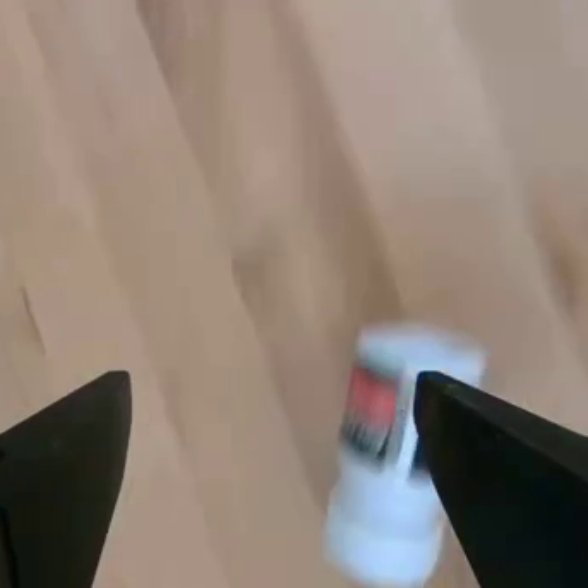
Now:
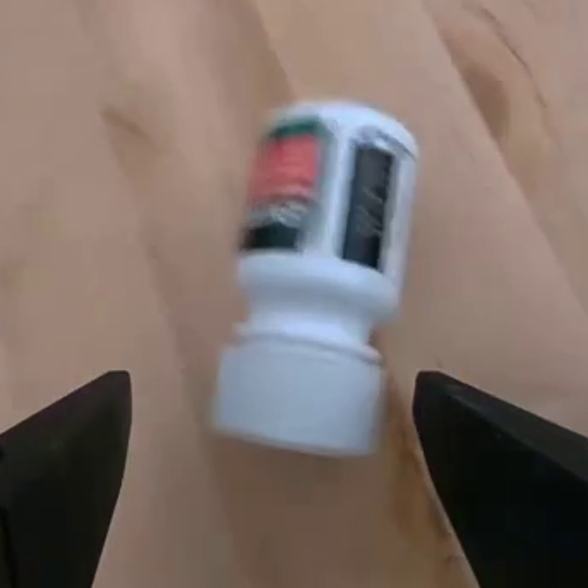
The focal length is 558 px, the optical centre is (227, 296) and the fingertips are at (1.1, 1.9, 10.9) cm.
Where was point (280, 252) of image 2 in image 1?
[368, 467]
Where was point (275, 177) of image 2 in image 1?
[365, 408]
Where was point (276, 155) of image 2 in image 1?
[366, 388]
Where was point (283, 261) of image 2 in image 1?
[370, 478]
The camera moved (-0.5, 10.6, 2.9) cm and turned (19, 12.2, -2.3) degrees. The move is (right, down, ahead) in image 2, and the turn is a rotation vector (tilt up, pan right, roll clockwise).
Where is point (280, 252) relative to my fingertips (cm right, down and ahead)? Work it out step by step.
Match in image 1: (368, 467)
Lens distortion: small
Corrected for the turn = (368, 467) rotated by (-19, -12.2, 2.3) degrees = (247, 696)
Shift in y = 696 - 252 = 444 px
Pixels from centre = 696 - 296 = 400 px
Depth = (focal length * move down - pixels from centre * move ahead) / shift = (558 * 10.6 - 400 * 2.9) / 444 = (5914.8 - 1160) / 444 = 4754.8 / 444 = 10.7 cm
Right of the camera = (x - centre x) * depth / focal length = (280 - 227) * 10.7 / 558 = 1.0 cm
Down from the camera = (y - centre y) * depth / focal length = (252 - 296) * 10.7 / 558 = -0.8 cm
From the fingertips = (right, down, depth) - fingertips = (1.0, -0.8, 10.7) - (1.1, 1.9, 10.9) = (-0.1, -2.7, -0.2) cm
If I closed now, would that point be between the fingertips? no
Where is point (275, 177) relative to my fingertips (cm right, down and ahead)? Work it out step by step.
Match in image 1: (365, 408)
Lens distortion: small
Corrected for the turn = (365, 408) rotated by (-19, -12.2, 2.3) degrees = (243, 620)
Shift in y = 620 - 177 = 443 px
Pixels from centre = 620 - 296 = 324 px
Depth = (focal length * move down - pixels from centre * move ahead) / shift = (558 * 10.6 - 324 * 2.9) / 443 = (5914.8 - 939.6) / 443 = 4975.2 / 443 = 11.2 cm
Right of the camera = (x - centre x) * depth / focal length = (275 - 227) * 11.2 / 558 = 1.0 cm
Down from the camera = (y - centre y) * depth / focal length = (177 - 296) * 11.2 / 558 = -2.4 cm
From the fingertips = (right, down, depth) - fingertips = (1.0, -2.4, 11.2) - (1.1, 1.9, 10.9) = (-0.1, -4.3, 0.3) cm
If I closed now, would that point be between the fingertips? no
